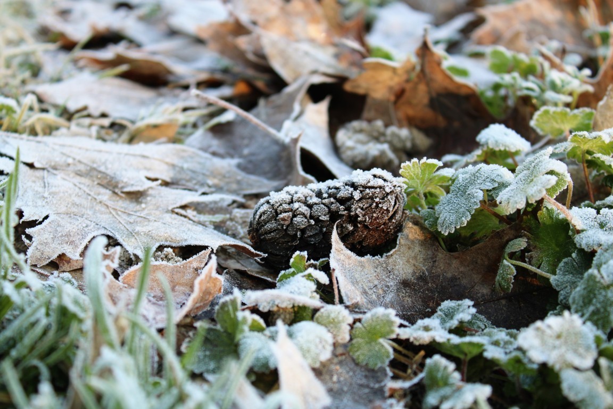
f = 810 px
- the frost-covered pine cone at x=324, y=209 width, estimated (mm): 27
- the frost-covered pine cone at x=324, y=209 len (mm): 60
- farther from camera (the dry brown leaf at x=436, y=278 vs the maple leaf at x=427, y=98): maple leaf
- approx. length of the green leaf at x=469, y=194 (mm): 32
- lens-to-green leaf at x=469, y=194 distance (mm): 295
